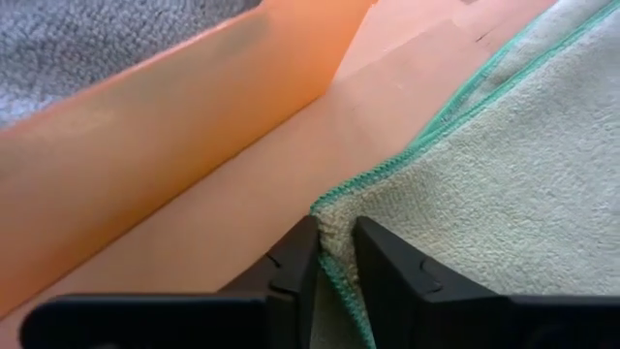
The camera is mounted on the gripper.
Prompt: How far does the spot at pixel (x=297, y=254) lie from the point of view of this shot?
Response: Maybe 74 millimeters.

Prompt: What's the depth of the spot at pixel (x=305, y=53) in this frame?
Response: That's 104 millimeters.

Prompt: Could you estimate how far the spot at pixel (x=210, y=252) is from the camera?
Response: Around 109 millimeters.

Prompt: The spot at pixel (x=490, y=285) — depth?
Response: Roughly 114 millimeters from the viewpoint.

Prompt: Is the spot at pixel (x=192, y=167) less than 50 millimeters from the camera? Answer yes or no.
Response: no

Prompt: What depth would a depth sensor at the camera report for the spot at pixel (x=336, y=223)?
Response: Around 112 millimeters.

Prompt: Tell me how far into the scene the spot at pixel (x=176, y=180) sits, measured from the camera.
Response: The camera is 106 millimeters from the spot at pixel (x=176, y=180).

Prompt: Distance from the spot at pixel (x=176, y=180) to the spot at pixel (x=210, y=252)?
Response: Close to 27 millimeters.

